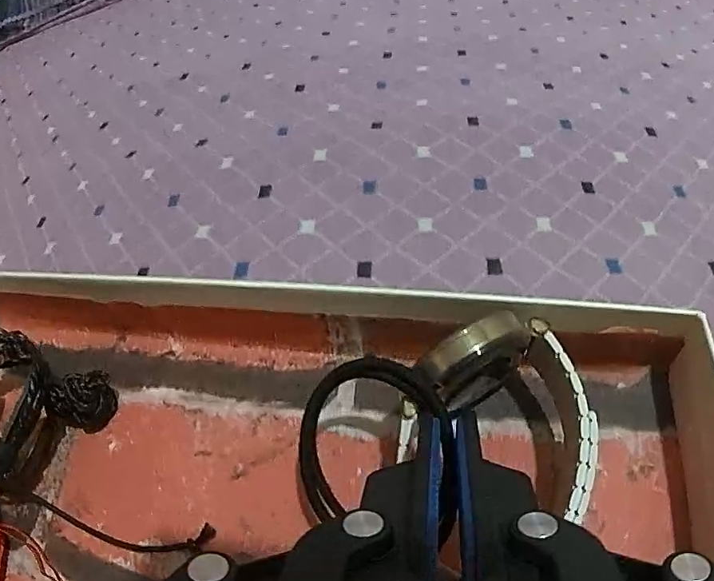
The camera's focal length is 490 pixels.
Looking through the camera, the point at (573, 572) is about 60 millimetres away.
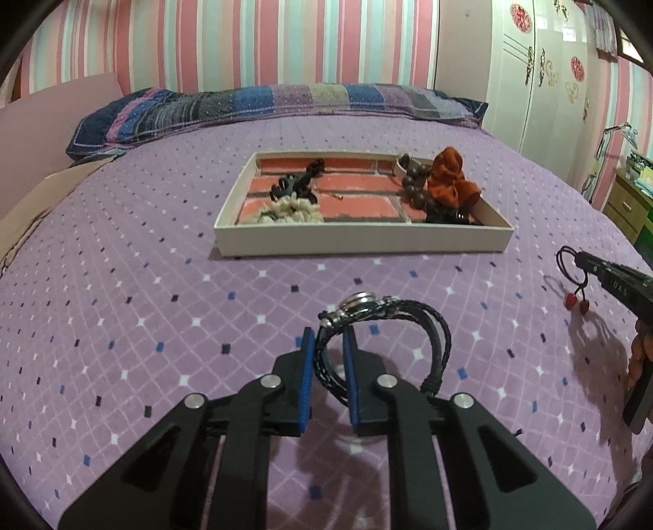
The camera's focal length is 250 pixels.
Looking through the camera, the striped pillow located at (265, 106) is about 872 millimetres away.
